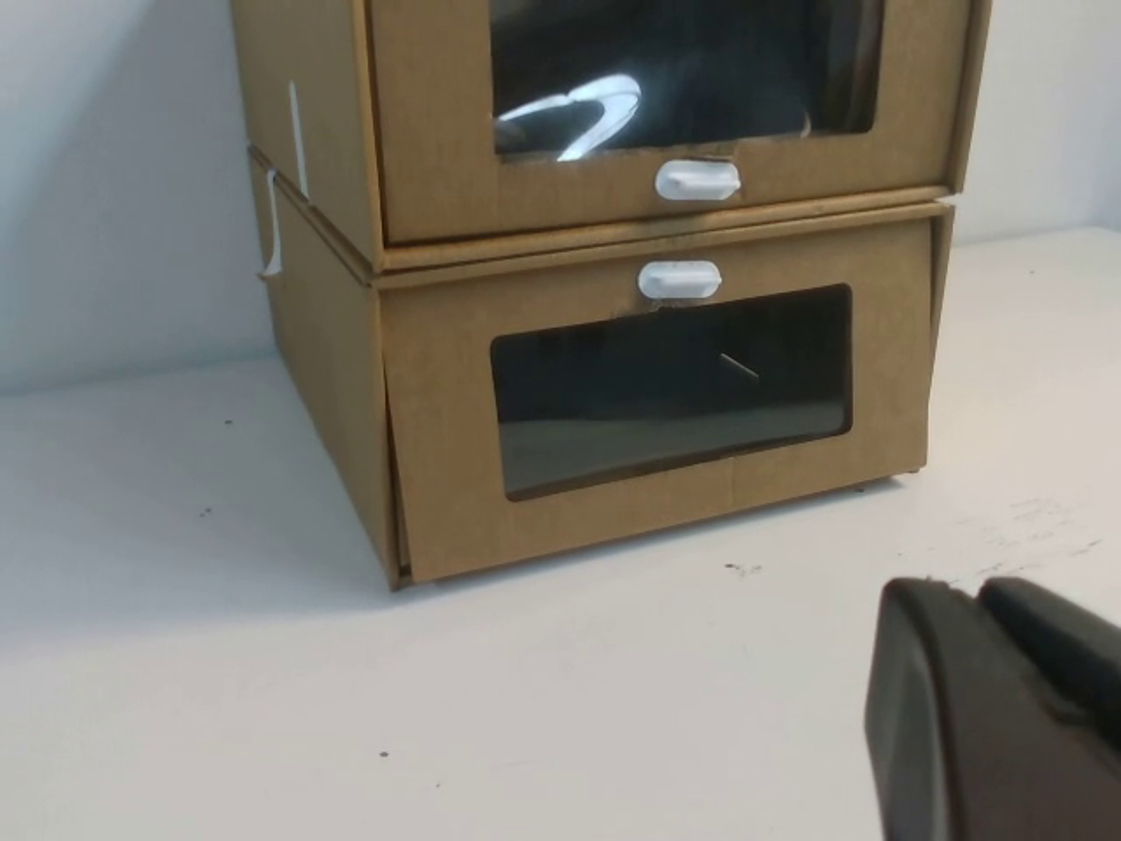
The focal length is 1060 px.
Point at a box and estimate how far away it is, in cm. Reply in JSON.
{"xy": [477, 468], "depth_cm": 44.9}
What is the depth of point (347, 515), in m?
0.52
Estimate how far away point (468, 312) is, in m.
0.42
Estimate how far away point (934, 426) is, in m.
0.60
